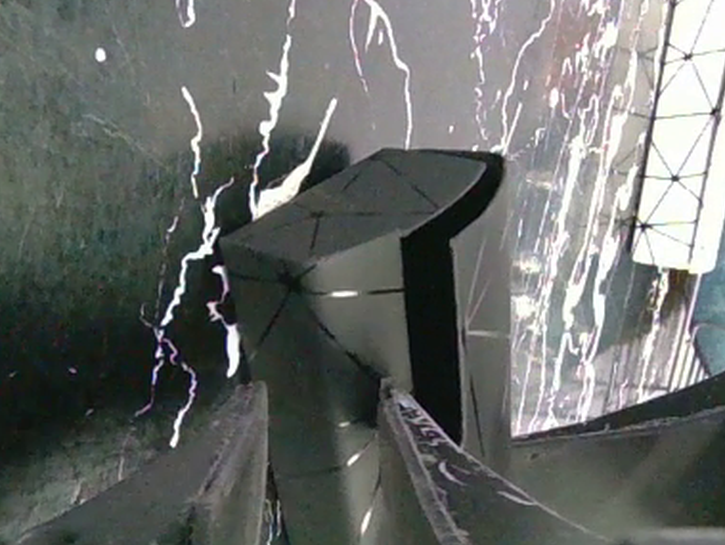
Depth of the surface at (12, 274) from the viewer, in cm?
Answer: Approx. 11.0 centimetres
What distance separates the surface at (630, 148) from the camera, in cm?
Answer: Approx. 36.1 centimetres
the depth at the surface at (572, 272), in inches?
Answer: Approx. 12.9 inches
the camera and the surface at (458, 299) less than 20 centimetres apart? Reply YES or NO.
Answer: YES
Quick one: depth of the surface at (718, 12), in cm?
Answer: Approx. 36.4 centimetres
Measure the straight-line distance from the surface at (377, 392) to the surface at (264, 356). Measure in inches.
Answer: Approx. 0.9 inches
